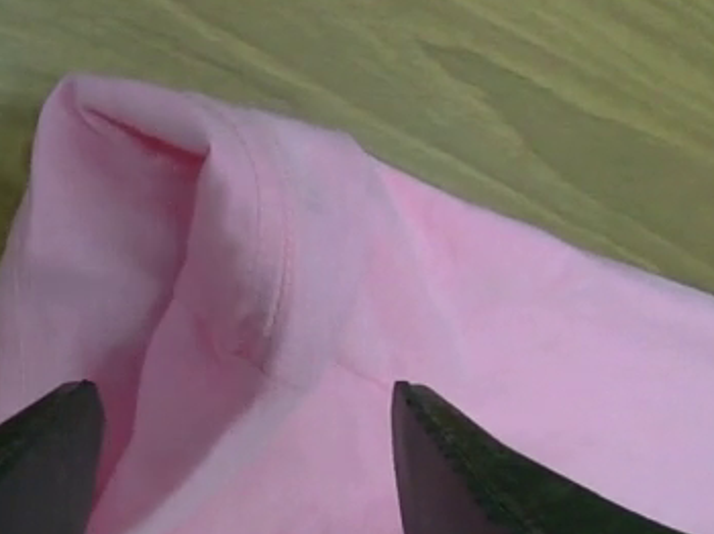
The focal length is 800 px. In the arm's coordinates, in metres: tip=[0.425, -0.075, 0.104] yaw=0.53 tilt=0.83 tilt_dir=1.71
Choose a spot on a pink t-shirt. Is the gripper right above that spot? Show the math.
Pink t-shirt: pixel (215, 259)
Going straight down, the gripper lands at: (166, 346)
Gap right in the picture ≈ 0.007 m
Gap up in the picture ≈ 0.022 m
Picture right, in the arm's axes = (cos(yaw), sin(yaw)) = (cos(0.53), sin(0.53)) = (0.863, 0.506)
Picture up, in the arm's axes = (-sin(yaw), cos(yaw)) = (-0.506, 0.863)
Move = gap right × picture right + gap up × picture up = 0.007 × (0.863, 0.506) + 0.022 × (-0.506, 0.863) = (-0.005, 0.023) m
Goal = tip + move = (0.425, -0.075) + (-0.005, 0.023) = (0.420, -0.052) m
Length of the move = √((-0.005)² + 0.023²) = 0.024 m
Lined up (within 0.02 m)? 0.024 ≥ 0.02, so no
